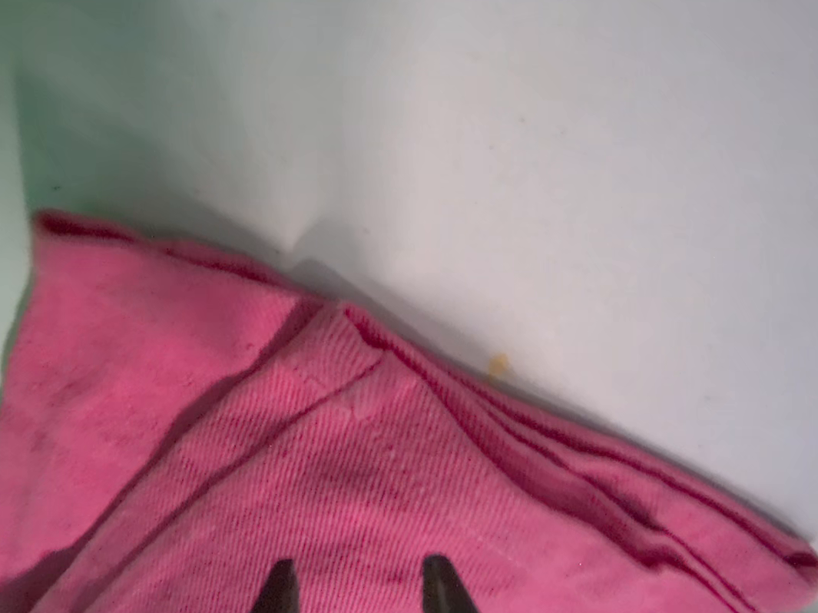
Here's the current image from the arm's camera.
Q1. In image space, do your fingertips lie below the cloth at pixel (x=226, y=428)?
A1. Yes.

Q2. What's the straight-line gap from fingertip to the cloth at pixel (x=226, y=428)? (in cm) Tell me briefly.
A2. The Euclidean distance from the gripper fingertips to the cloth at pixel (x=226, y=428) is 4.7 cm.

